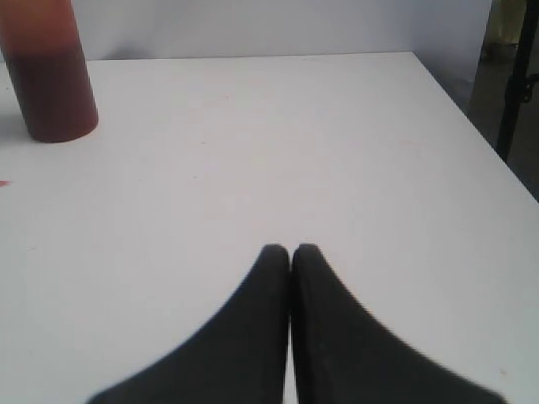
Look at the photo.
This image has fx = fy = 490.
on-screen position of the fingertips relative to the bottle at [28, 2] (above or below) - below
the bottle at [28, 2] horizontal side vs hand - left
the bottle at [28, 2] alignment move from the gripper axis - left by 217 millimeters, up by 58 millimeters
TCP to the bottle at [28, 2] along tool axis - 355 millimeters
